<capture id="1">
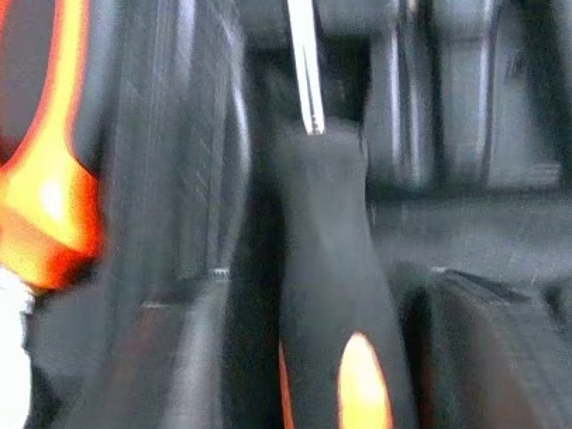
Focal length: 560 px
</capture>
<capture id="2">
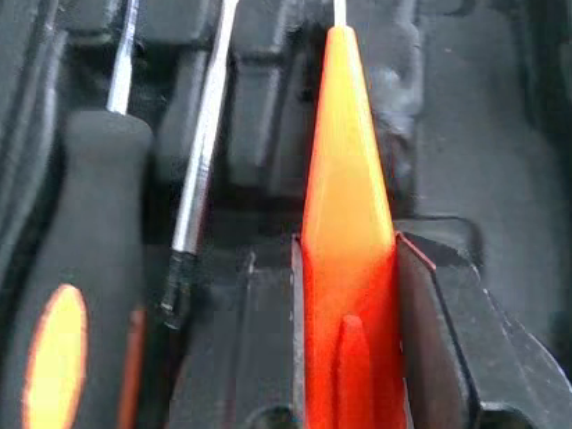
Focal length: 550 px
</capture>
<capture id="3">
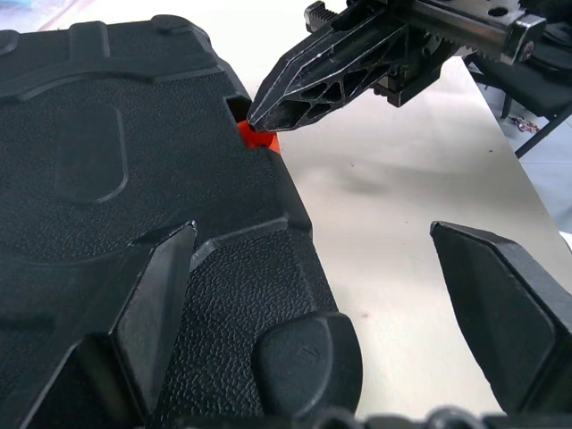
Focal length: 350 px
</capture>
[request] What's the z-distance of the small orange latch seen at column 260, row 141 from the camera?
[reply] 147 mm
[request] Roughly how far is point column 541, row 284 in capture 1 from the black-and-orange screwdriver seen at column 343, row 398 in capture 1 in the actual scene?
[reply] 46 mm
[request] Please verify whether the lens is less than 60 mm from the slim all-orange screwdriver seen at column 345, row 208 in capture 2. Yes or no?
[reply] no
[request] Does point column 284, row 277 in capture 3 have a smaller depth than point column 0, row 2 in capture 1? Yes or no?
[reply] yes
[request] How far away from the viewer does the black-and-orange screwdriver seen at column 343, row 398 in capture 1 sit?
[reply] 78 mm
